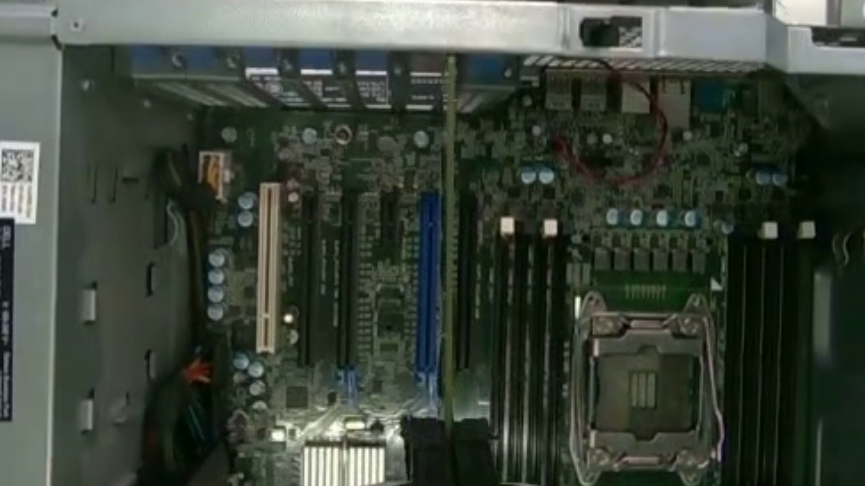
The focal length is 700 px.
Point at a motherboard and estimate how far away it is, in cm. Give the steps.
Location: (622, 239)
Edge pixels: (207, 293), (804, 309)
Size in the image = sqrt((804 - 207)^2 + (309 - 293)^2) = 597 px
Actual size: about 31.4 cm
Distance from the camera = focal length * actual size / size in the image = 700 * 31.4 / 597 = 36.8 cm
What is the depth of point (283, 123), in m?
0.367
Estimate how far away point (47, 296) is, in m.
0.220
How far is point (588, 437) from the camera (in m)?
0.366
